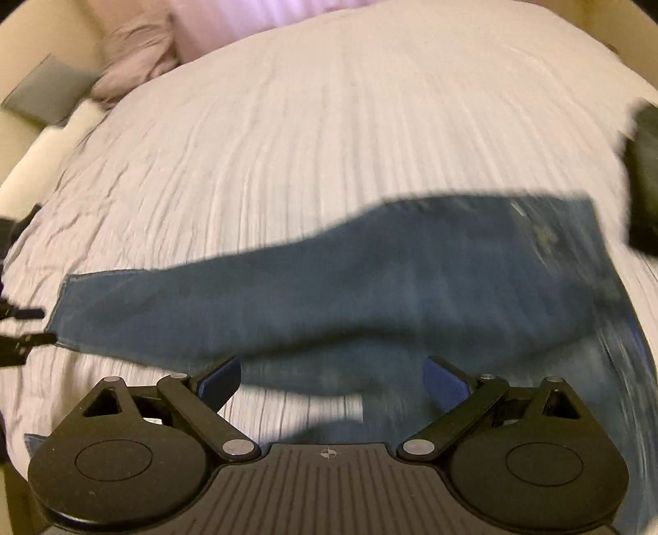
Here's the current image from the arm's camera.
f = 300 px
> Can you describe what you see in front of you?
I see a pair of blue jeans laid out on a bed with a pale, wrinkled, striped-textured cover. My dark gripper is at the bottom of the view, and part of another dark gripper shows at the left edge. Behind the bed there are cushions and a pinkish fabric.
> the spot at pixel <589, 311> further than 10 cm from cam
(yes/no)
Yes
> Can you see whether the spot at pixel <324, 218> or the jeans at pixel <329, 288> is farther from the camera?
The spot at pixel <324, 218>
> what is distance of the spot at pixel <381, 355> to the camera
~23.8 cm
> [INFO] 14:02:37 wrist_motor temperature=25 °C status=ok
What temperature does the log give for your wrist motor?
The log gives a wrist motor temperature of 25 °C.
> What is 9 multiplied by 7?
9 multiplied by 7 is 63.
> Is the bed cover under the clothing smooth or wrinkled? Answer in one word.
Wrinkled
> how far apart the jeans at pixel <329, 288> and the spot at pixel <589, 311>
~24.6 cm
